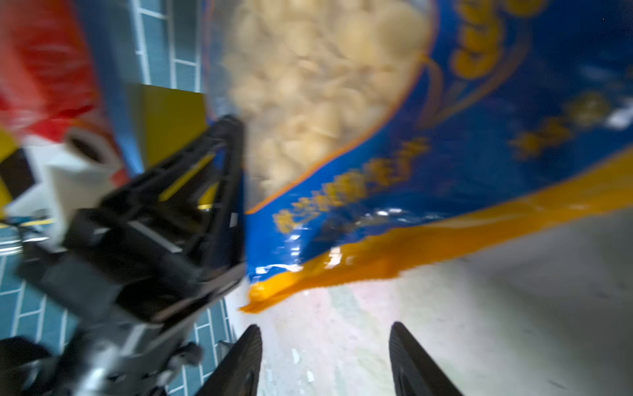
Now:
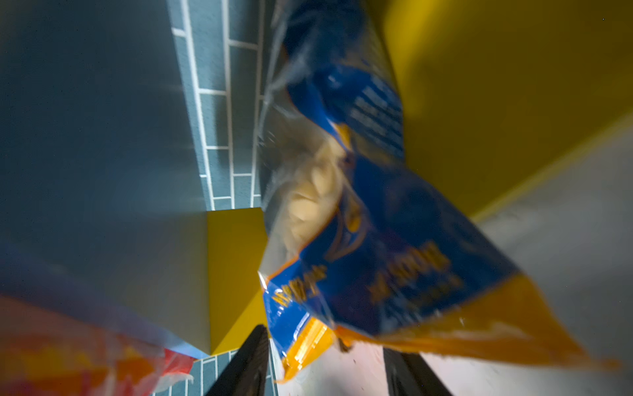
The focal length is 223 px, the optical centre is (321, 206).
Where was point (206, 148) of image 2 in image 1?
[140, 10]
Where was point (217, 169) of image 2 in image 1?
[155, 47]
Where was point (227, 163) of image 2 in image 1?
[166, 42]
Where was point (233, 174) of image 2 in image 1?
[174, 59]
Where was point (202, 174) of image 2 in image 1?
[137, 50]
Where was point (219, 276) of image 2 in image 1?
[159, 141]
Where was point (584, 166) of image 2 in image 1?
out of view
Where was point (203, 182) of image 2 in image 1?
[137, 63]
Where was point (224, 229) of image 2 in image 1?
[163, 103]
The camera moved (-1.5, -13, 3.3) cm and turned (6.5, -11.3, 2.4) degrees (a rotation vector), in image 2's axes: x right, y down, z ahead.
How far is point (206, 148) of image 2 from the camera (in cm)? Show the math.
Same point in image 1: (140, 10)
Lens distortion: small, but non-square pixels can throw off triangulation
Estimated depth ≈ 38.2 cm
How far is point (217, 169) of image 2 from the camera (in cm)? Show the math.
Same point in image 1: (155, 47)
Lens distortion: small, but non-square pixels can throw off triangulation
Estimated depth ≈ 42.3 cm
